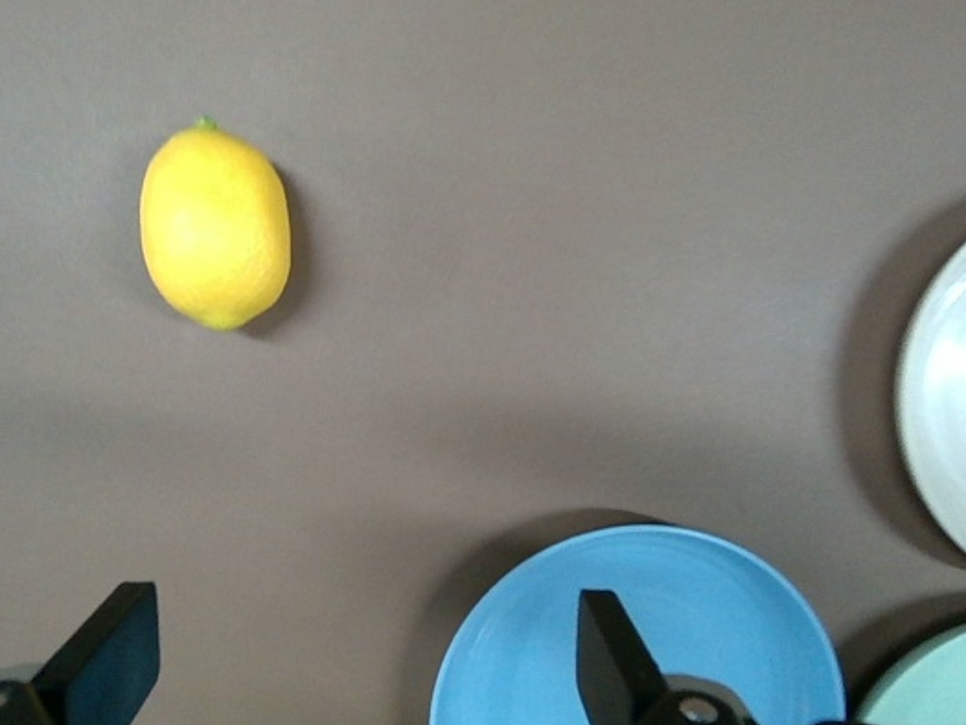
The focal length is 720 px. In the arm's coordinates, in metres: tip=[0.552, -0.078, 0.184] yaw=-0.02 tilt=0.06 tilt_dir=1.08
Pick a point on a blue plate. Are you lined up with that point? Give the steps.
Blue plate: at (683, 643)
Going straight down, the gripper lands at: (384, 468)
Offset right in the image ≈ 0.147 m
Offset up in the image ≈ -0.090 m
Image right, in the arm's axes = (cos(yaw), sin(yaw)) = (cos(-0.02), sin(-0.02)) = (1.000, -0.020)
Image up, in the arm's axes = (-sin(yaw), cos(yaw)) = (0.020, 1.000)
Move = offset right × image right + offset up × image up = 0.147 × (1.000, -0.020) + (-0.090) × (0.020, 1.000) = (0.145, -0.093) m
New position = tip + move = (0.552, -0.078) + (0.145, -0.093) = (0.697, -0.171) m
Distance to move = √(0.145² + (-0.093)²) = 0.172 m
Lined up (within 0.02 m)? 0.172 ≥ 0.02, so no
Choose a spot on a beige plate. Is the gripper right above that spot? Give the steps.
Beige plate: at (963, 381)
Going straight down, the gripper lands at: (384, 468)
Offset right in the image ≈ 0.281 m
Offset up in the image ≈ 0.037 m
Image right, in the arm's axes = (cos(yaw), sin(yaw)) = (cos(-0.02), sin(-0.02)) = (1.000, -0.020)
Image up, in the arm's axes = (-sin(yaw), cos(yaw)) = (0.020, 1.000)
Move = offset right × image right + offset up × image up = 0.281 × (1.000, -0.020) + 0.037 × (0.020, 1.000) = (0.282, 0.031) m
New position = tip + move = (0.552, -0.078) + (0.282, 0.031) = (0.834, -0.047) m
Distance to move = √(0.282² + 0.031²) = 0.284 m
Lined up (within 0.02 m)? 0.284 ≥ 0.02, so no
